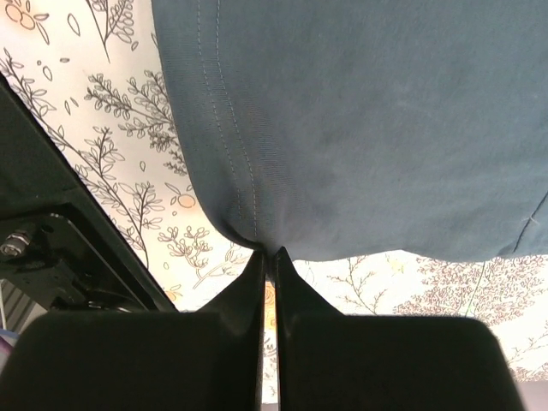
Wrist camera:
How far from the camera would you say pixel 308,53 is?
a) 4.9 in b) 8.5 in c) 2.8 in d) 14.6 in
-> a) 4.9 in
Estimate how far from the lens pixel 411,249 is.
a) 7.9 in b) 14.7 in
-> a) 7.9 in
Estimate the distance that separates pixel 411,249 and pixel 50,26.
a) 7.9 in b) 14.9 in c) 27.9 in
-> a) 7.9 in
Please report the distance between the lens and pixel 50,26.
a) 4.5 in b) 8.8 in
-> a) 4.5 in
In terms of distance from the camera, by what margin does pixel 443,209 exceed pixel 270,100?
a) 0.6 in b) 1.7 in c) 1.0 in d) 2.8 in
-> b) 1.7 in
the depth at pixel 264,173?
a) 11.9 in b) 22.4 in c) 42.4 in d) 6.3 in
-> d) 6.3 in
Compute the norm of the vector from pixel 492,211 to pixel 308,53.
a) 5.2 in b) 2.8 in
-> a) 5.2 in
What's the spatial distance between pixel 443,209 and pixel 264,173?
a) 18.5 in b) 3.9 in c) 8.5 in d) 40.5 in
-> b) 3.9 in
